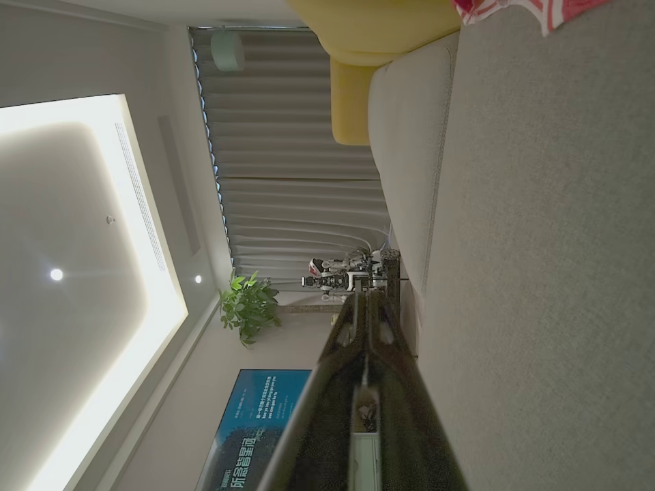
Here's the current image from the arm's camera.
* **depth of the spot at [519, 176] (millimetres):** 228
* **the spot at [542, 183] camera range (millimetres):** 202
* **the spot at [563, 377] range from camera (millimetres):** 190
